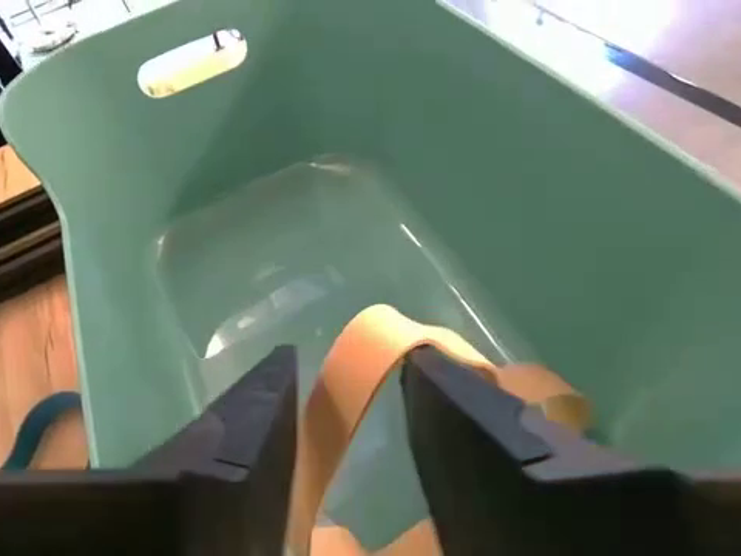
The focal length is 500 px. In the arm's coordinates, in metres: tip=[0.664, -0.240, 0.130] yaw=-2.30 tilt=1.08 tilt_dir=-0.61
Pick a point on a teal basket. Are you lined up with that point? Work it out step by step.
Teal basket: pixel (386, 169)
Spot straight below the gripper: (358, 363)
Error right in the picture ≈ 0.014 m
Error up in the picture ≈ 0.178 m
Picture right, in the arm's axes = (cos(yaw), sin(yaw)) = (cos(-2.30), sin(-2.30)) = (-0.666, -0.746)
Picture up, in the arm's axes = (-sin(yaw), cos(yaw)) = (0.746, -0.666)
Move = error right × picture right + error up × picture up = 0.014 × (-0.666, -0.746) + 0.178 × (0.746, -0.666) = (0.123, -0.129) m
Target = tip + move = (0.664, -0.240) + (0.123, -0.129) = (0.787, -0.369) m
Length of the move = √(0.123² + (-0.129)²) = 0.178 m
Lined up (within 0.02 m)? 0.178 ≥ 0.02, so no
